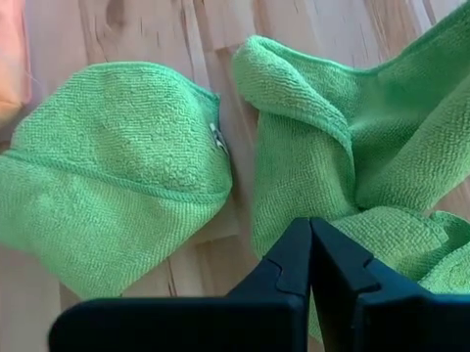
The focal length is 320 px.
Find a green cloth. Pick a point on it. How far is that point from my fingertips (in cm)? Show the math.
Where the fingertips would meet: pixel (312, 230), depth ≈ 10.9 cm
Green cloth: pixel (107, 184), depth ≈ 18.6 cm
Ahead = object depth - fingertip depth = 18.6 - 10.9 = 7.7 cm
Right of the fingertips ≈ -11.3 cm
Down from the fingertips ≈ -1.4 cm
Distance = √(ahead² + right² + down²) = √(7.7² + (-11.3)² + (-1.4)²) = 13.7 cm
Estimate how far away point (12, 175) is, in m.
0.18
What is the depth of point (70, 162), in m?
0.19
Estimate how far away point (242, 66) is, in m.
0.20
